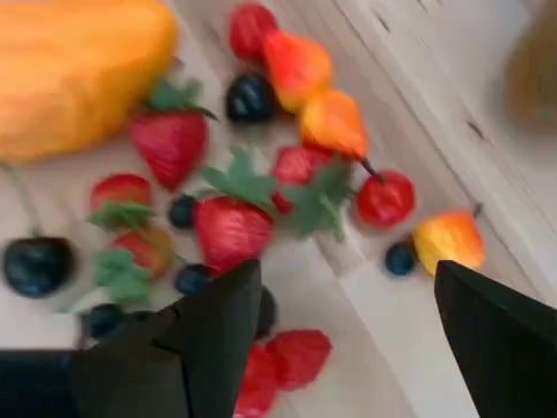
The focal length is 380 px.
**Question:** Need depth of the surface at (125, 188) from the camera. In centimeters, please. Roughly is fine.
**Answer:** The depth is 16cm.

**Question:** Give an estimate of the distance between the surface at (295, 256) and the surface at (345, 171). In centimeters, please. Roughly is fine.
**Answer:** roughly 5cm

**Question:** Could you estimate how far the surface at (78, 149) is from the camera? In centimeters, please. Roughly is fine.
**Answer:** That's 17cm.

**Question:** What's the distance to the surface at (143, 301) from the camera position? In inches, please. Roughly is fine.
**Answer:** The depth is 6in.

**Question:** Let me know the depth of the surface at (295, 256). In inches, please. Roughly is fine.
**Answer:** Maybe 7in.

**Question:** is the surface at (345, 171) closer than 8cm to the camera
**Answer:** no

